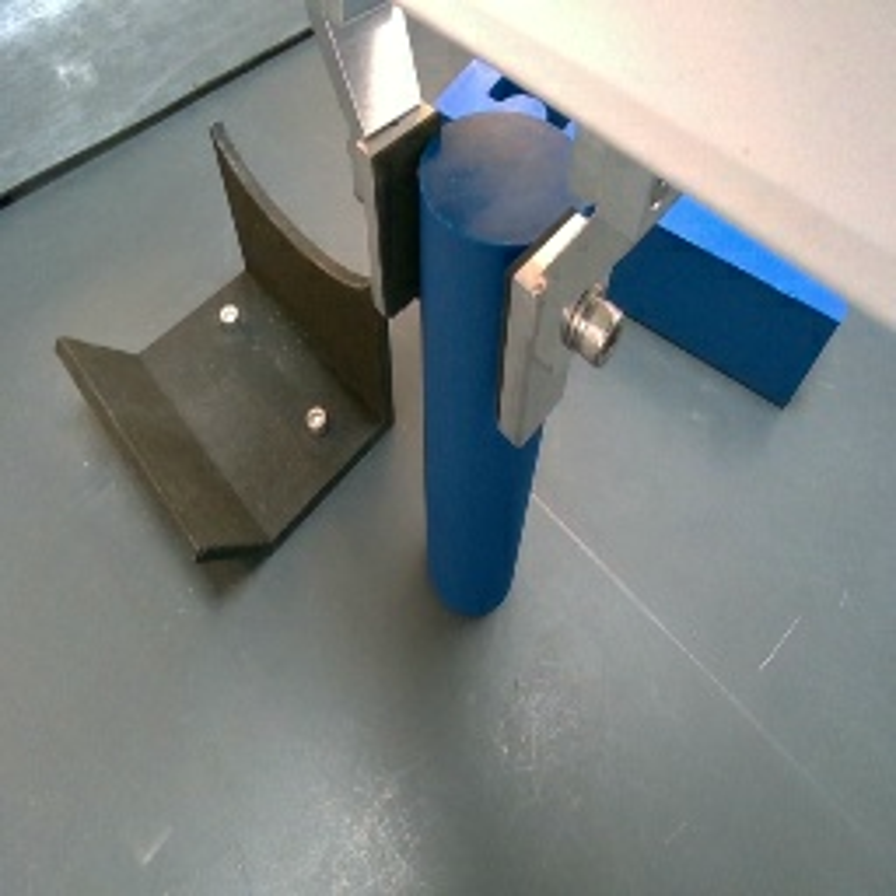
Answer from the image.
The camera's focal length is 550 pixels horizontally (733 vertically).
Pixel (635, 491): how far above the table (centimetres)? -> 0.0 centimetres.
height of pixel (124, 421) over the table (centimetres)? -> 3.5 centimetres.
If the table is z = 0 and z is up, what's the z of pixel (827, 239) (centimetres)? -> 18.9 centimetres.
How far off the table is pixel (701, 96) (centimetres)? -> 19.3 centimetres.
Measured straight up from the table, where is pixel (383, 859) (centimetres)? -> 0.0 centimetres.
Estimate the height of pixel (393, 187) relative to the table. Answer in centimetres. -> 14.4 centimetres.
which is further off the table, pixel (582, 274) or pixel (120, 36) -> Pixel (582, 274).
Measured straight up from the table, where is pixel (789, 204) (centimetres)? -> 19.0 centimetres.
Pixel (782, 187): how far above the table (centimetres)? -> 19.1 centimetres.
